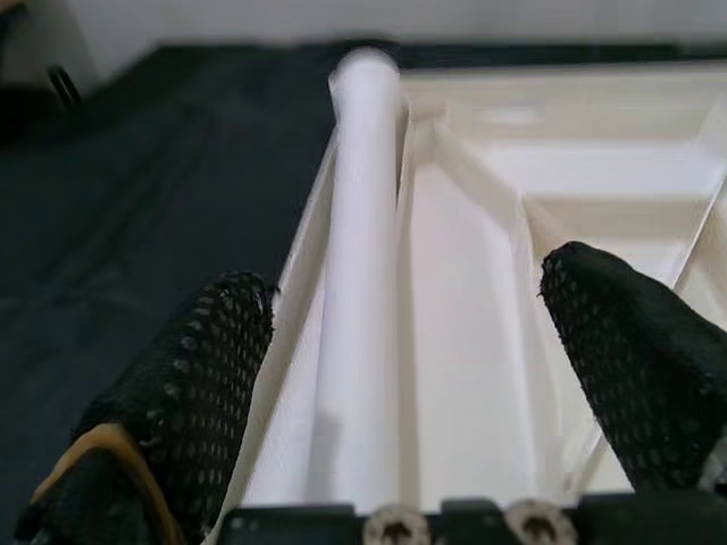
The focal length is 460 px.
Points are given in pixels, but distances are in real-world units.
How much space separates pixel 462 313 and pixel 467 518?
0.174 m

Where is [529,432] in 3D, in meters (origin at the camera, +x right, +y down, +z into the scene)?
(0.062, 0.063, 0.176)

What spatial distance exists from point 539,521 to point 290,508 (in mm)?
27

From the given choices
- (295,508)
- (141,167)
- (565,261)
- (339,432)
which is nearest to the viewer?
(295,508)

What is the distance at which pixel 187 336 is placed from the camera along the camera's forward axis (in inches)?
2.74

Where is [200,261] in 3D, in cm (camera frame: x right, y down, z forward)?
(-10.3, -0.4, 28.2)

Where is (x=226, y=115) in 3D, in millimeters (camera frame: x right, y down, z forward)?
(-134, -145, 435)

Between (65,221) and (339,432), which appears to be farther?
(65,221)

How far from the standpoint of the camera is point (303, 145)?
1.240 ft

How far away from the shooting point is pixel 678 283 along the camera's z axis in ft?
0.745

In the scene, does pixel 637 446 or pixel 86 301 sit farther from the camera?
pixel 86 301

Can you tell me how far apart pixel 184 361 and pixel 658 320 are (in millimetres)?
69

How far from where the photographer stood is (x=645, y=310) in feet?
0.230

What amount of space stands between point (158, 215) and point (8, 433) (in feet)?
0.531

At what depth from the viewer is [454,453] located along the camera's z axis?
171 millimetres

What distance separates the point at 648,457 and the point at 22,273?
0.338m

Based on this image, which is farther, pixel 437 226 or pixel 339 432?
pixel 437 226

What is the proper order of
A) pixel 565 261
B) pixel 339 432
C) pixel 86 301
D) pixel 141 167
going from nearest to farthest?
1. pixel 565 261
2. pixel 339 432
3. pixel 86 301
4. pixel 141 167

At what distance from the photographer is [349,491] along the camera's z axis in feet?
0.478

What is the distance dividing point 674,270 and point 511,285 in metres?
0.082

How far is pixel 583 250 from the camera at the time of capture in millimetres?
92

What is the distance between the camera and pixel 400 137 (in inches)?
12.24

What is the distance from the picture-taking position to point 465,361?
0.662ft
